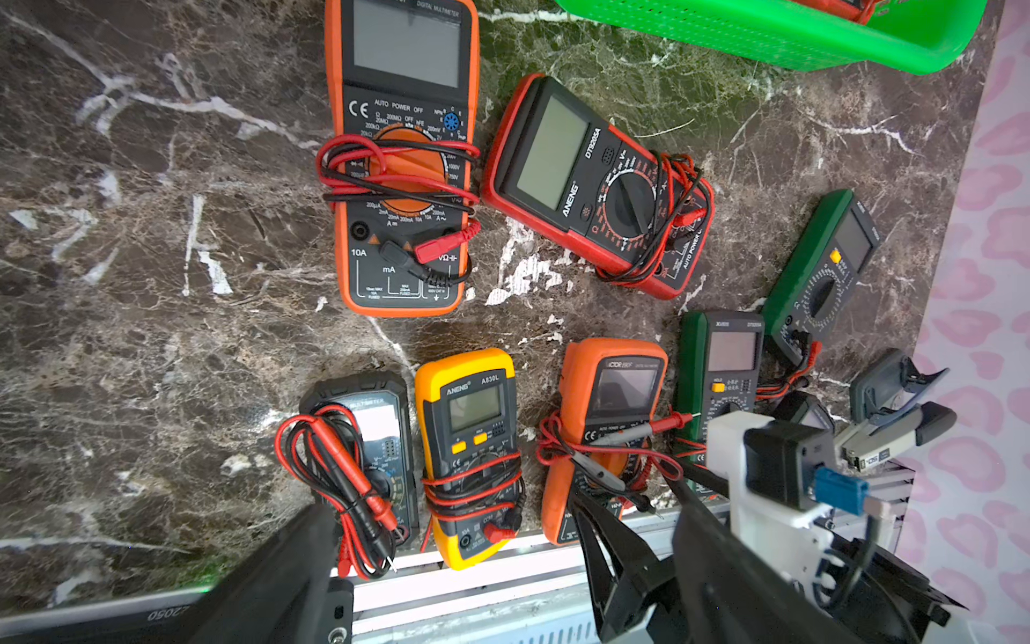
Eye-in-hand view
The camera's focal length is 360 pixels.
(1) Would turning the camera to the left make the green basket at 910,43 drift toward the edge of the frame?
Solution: yes
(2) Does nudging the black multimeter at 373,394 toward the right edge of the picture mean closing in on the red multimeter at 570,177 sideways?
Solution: yes
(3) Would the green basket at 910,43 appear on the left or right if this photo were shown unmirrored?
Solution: right
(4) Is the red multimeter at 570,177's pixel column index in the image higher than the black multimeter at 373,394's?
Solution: yes
